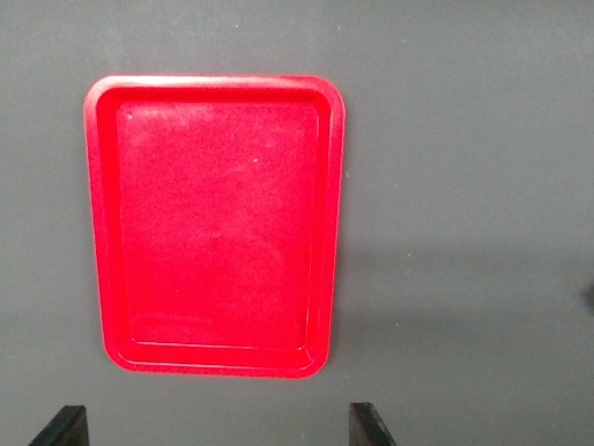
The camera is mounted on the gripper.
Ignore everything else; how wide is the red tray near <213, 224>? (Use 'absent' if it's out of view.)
About 27.0 cm.
